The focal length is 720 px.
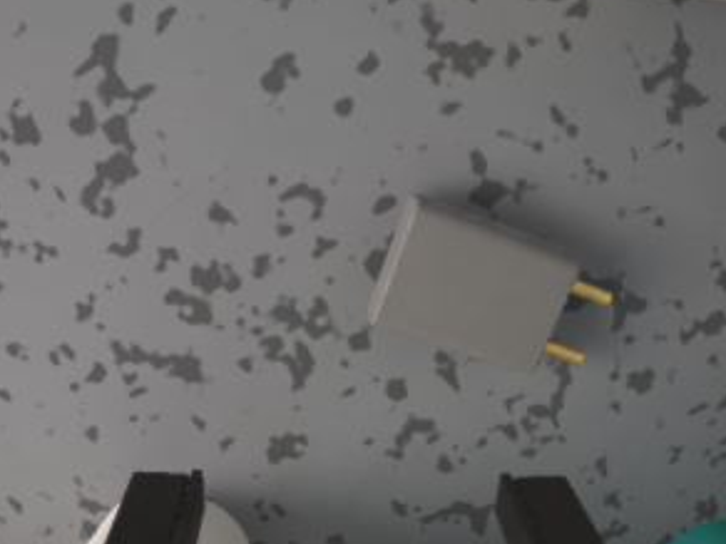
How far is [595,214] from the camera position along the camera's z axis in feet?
0.65

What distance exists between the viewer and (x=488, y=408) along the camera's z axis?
0.21 metres

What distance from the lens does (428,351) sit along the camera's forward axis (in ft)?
0.67

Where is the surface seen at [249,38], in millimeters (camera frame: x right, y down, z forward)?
(-29, -61, 180)

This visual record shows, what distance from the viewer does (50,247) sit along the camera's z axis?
0.19 metres

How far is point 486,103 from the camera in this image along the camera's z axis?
0.614ft

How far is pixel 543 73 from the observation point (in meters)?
0.18

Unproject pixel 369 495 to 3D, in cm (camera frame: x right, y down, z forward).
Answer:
(0.2, 7.0, 21.8)

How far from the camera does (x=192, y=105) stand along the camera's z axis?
184mm

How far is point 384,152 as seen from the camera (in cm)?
19.0
